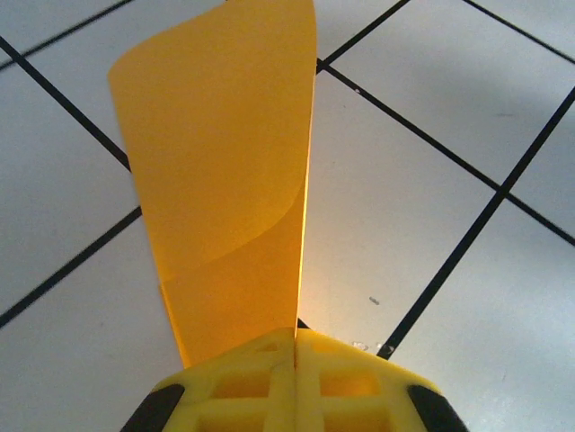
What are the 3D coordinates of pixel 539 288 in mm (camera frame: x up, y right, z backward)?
(-27, 96, -133)

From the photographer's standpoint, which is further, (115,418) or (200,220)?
(200,220)

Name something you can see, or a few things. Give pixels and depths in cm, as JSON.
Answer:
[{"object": "paper", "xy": [225, 170], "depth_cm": 14.3}]

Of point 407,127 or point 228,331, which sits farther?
point 407,127

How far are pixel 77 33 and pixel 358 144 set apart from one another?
145mm

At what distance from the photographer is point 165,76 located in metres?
0.160

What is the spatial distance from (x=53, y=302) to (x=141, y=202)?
4.5 centimetres

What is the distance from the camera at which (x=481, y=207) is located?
0.479 ft

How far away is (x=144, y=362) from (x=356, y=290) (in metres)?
0.075

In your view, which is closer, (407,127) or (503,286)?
(503,286)

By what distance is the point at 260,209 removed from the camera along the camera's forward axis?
0.453 feet

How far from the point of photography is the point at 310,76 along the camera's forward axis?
16.9 cm

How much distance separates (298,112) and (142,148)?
0.225ft

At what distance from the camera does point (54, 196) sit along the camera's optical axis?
0.443 ft

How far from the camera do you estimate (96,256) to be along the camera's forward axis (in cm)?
12.7

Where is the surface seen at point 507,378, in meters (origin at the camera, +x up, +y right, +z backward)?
(-0.054, 0.075, -0.119)

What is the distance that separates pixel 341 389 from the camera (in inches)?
2.87

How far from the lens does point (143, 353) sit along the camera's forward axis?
0.115m
